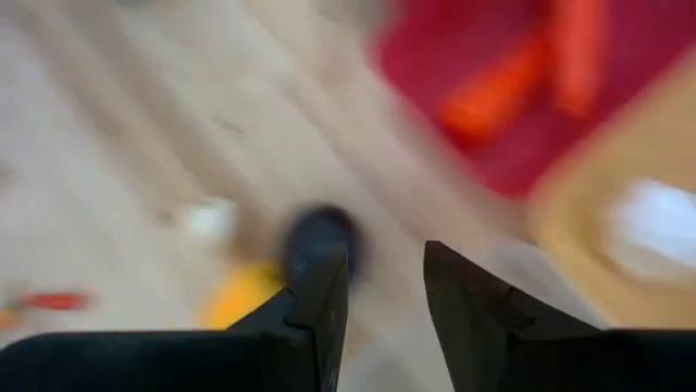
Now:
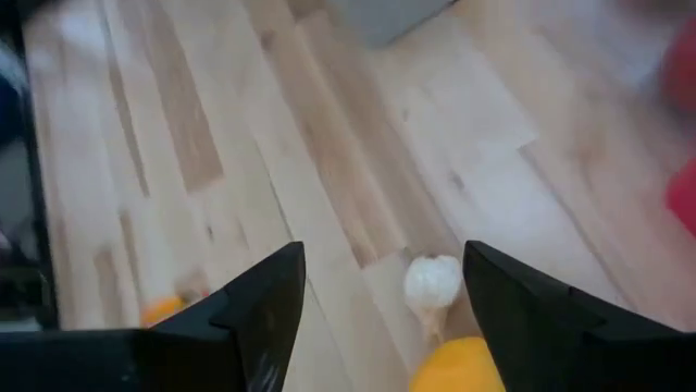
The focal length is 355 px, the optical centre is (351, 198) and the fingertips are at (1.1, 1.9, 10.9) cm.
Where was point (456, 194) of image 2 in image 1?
[227, 137]
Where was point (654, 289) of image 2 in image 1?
[405, 196]
